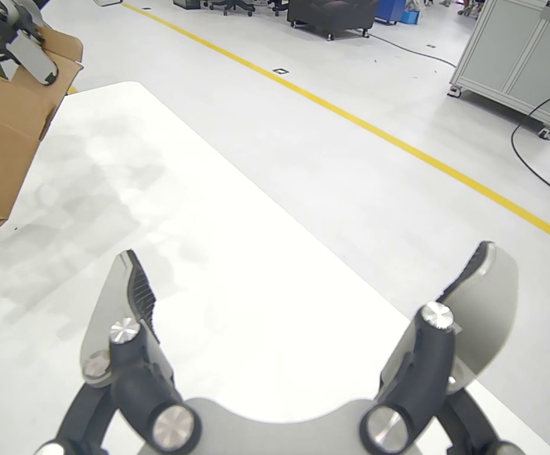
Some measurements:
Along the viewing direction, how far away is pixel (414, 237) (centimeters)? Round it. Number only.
127
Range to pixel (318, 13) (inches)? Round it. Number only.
112
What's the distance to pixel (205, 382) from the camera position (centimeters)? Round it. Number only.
28
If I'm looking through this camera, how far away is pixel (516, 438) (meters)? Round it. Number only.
0.24
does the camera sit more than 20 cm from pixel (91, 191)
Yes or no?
Yes
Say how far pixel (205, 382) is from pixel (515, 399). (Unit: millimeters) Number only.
1074
